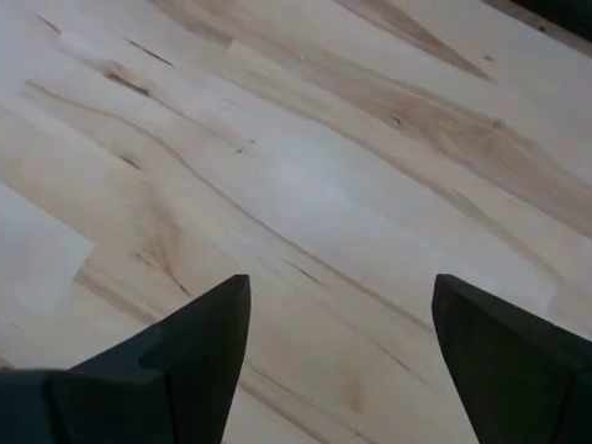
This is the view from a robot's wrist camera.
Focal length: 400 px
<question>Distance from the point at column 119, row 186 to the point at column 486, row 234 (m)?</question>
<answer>0.190 m</answer>
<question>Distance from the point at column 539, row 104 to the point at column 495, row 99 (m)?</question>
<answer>0.023 m</answer>
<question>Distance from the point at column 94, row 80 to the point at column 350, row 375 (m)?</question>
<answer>0.206 m</answer>
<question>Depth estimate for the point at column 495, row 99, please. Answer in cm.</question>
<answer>20.6 cm</answer>
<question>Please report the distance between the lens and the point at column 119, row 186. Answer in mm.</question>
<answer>210 mm</answer>
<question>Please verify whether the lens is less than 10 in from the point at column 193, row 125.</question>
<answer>yes</answer>
